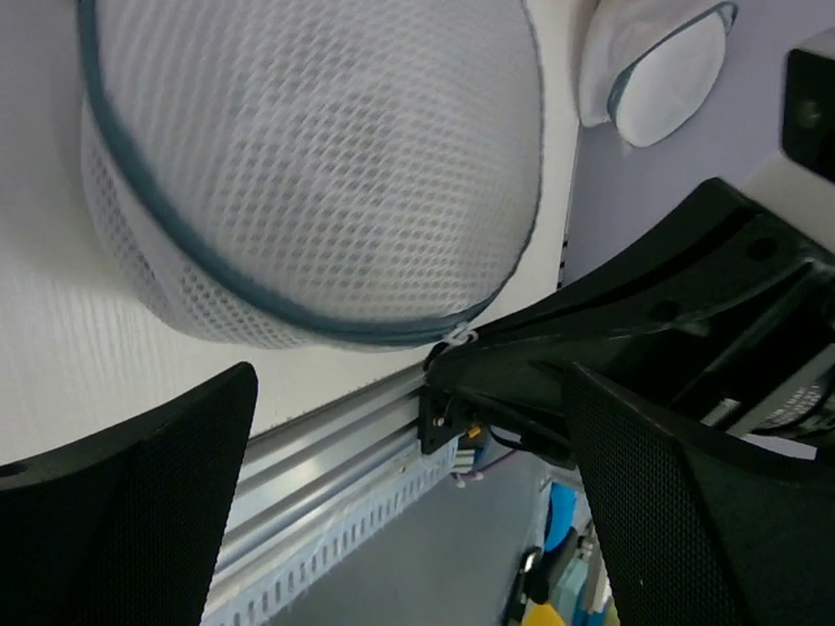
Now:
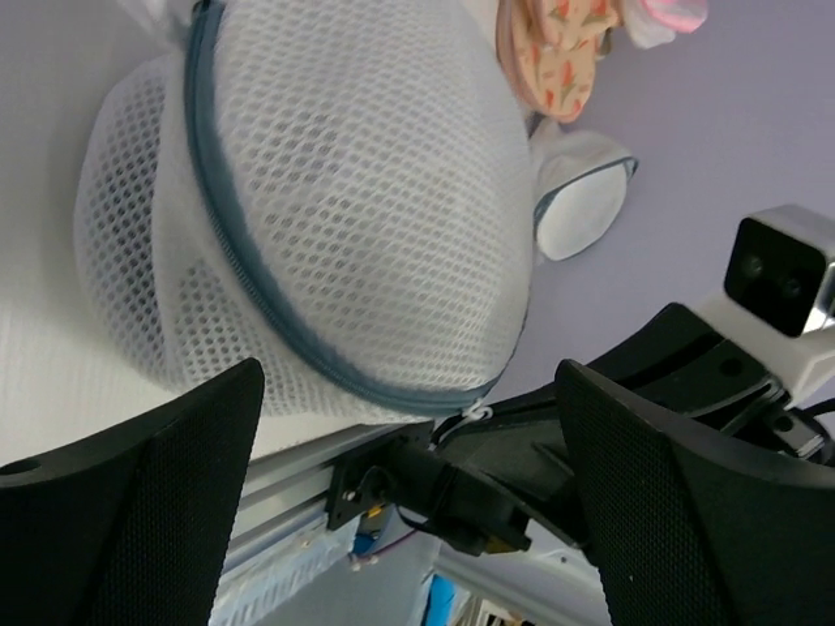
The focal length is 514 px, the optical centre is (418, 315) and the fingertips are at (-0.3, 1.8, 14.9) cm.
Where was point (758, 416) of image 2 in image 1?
[804, 303]
